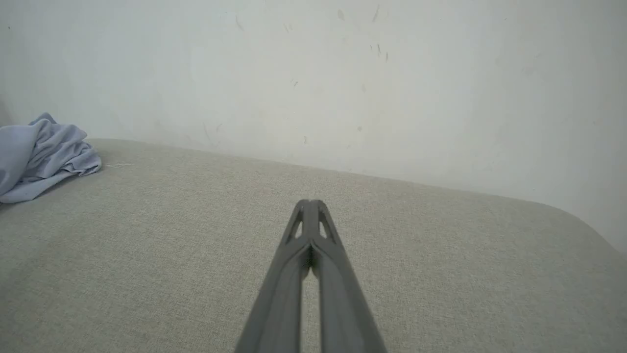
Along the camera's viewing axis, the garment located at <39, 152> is 33.9 centimetres out.
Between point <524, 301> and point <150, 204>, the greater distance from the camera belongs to point <150, 204>.
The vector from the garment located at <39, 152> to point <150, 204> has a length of 19.7 centimetres.
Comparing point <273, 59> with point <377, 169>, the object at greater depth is point <377, 169>.
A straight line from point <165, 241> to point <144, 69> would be 49.4 centimetres long.
